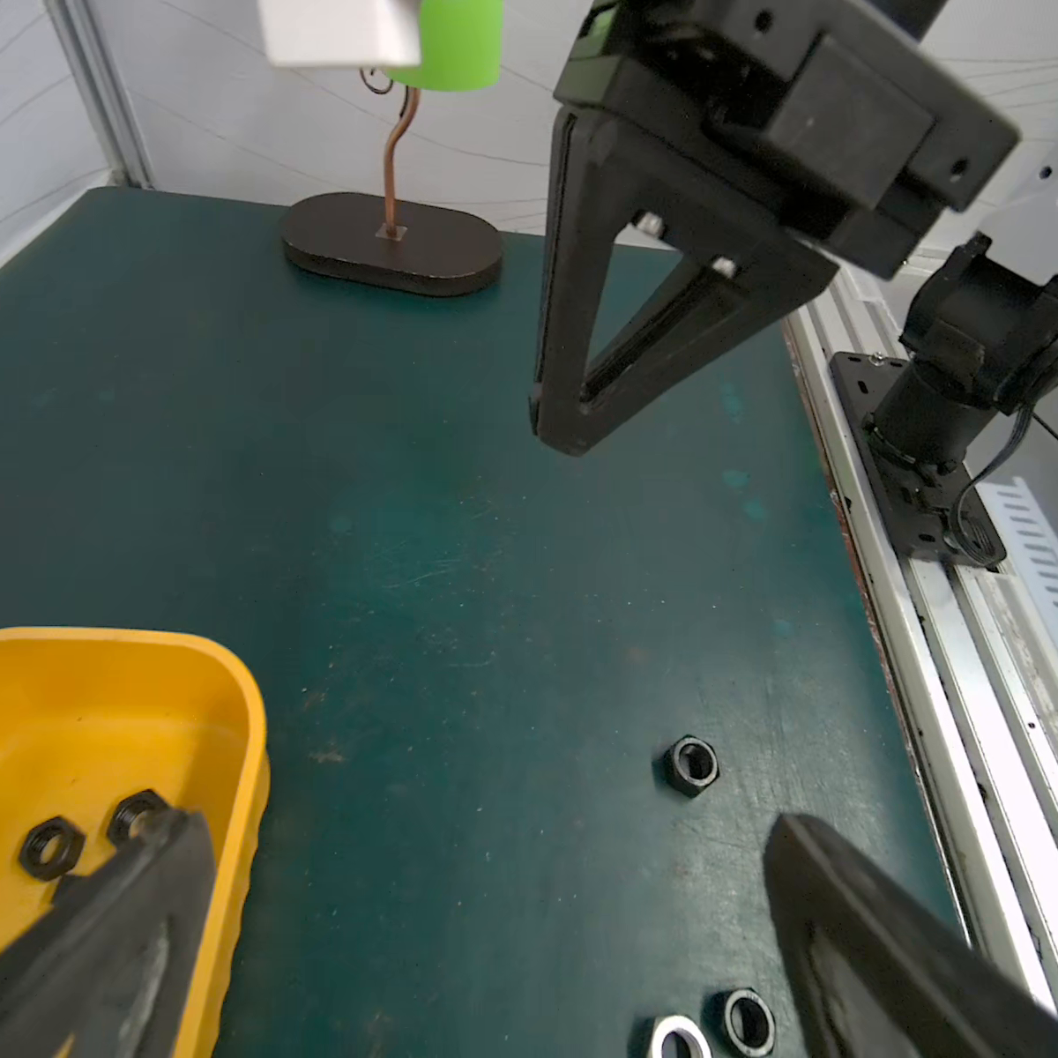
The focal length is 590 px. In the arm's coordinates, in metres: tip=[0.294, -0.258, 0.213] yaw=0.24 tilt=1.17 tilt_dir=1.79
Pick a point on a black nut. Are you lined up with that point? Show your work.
Black nut: pixel (54, 843)
Going straight down, the gripper lands at: (465, 970)
Offset right in the image ≈ -0.185 m
Offset up in the image ≈ 0.043 m
Image right, in the arm's axes = (cos(yaw), sin(yaw)) = (cos(0.24), sin(0.24)) = (0.971, 0.238)
Image up, in the arm's axes = (-sin(yaw), cos(yaw)) = (-0.238, 0.971)
Move = offset right × image right + offset up × image up = -0.185 × (0.971, 0.238) + 0.043 × (-0.238, 0.971) = (-0.190, -0.002) m
Target = tip + move = (0.294, -0.258) + (-0.190, -0.002) = (0.104, -0.260) m
Length of the move = √((-0.190)² + (-0.002)²) = 0.190 m
Lined up (within 0.02 m)? 0.190 ≥ 0.02, so no
